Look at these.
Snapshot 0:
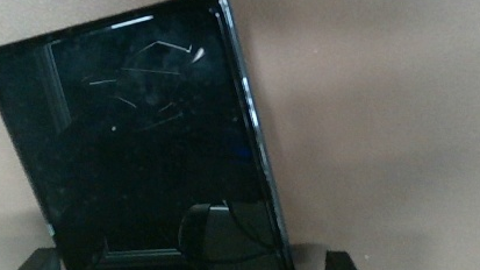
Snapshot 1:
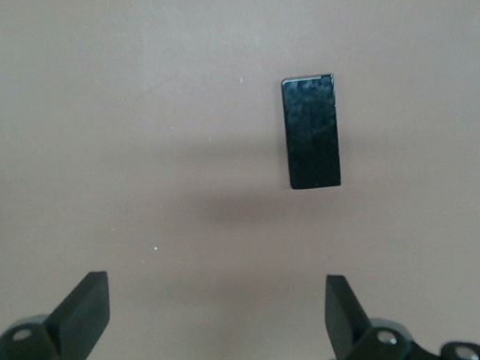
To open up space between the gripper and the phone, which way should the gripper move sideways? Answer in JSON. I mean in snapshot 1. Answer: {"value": "left"}
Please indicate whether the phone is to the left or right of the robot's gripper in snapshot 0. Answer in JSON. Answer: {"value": "left"}
